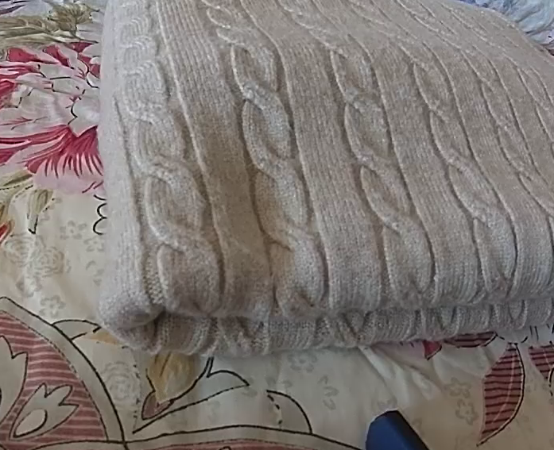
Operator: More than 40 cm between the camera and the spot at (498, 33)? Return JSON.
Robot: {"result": false}
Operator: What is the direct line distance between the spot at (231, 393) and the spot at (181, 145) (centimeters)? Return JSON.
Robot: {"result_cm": 6.0}
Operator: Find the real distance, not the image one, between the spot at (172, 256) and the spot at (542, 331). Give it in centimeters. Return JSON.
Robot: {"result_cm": 12.7}
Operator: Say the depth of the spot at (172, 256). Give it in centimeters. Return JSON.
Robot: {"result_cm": 9.6}
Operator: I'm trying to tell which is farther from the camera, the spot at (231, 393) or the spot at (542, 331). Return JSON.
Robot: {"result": "spot at (542, 331)"}
